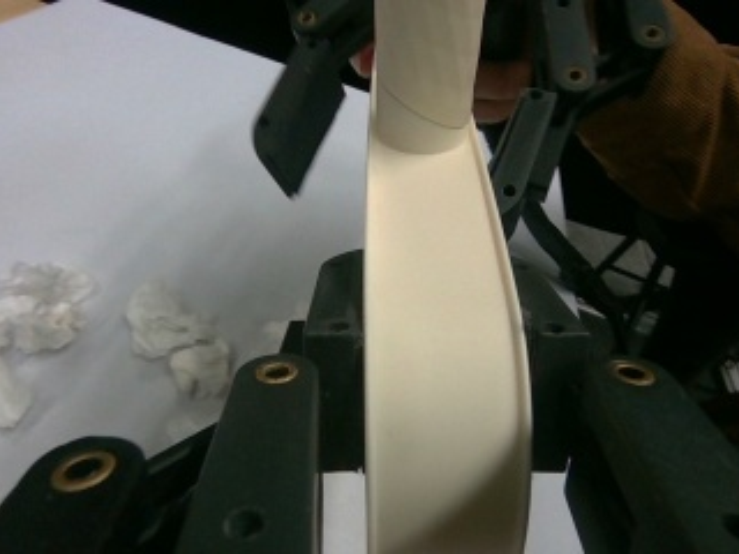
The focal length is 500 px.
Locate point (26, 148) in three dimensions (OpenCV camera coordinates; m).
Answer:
(-0.218, -0.081, 0.317)

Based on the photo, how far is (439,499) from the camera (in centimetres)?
7.1

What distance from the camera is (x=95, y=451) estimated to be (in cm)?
6.3

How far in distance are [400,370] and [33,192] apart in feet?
0.988

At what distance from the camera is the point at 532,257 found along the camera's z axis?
1.226 ft

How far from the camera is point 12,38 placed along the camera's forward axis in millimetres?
408

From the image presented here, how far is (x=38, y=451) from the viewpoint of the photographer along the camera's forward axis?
19.5 cm

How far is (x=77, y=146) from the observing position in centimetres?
33.2

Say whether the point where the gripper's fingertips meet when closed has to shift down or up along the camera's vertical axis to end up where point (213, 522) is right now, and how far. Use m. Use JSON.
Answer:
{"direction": "down", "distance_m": 0.018}

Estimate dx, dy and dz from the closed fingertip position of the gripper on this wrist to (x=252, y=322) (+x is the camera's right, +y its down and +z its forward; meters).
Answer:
(-0.073, 0.017, 0.153)

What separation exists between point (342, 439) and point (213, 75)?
44.2 cm

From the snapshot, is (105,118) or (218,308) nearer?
(218,308)

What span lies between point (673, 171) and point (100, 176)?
1.091ft

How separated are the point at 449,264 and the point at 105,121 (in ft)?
1.172

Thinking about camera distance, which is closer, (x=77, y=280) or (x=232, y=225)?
(x=77, y=280)

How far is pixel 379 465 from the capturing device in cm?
7.2

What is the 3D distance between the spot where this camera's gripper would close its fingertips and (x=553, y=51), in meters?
0.088

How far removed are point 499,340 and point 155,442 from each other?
18.0cm

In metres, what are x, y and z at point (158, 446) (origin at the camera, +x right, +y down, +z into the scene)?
(-0.087, 0.070, 0.207)

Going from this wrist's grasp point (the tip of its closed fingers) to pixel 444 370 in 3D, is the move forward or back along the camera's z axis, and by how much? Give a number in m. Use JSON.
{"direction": "back", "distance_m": 0.036}

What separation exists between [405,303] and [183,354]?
0.611 feet

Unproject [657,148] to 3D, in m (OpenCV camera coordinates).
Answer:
(0.143, -0.064, 0.245)

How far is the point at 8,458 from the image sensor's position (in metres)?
0.190

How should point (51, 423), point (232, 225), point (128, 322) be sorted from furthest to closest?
point (232, 225) → point (128, 322) → point (51, 423)

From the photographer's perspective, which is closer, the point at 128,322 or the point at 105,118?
the point at 128,322

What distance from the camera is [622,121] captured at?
23.8cm

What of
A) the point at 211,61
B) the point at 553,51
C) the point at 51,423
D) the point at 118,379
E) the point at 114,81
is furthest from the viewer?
the point at 211,61
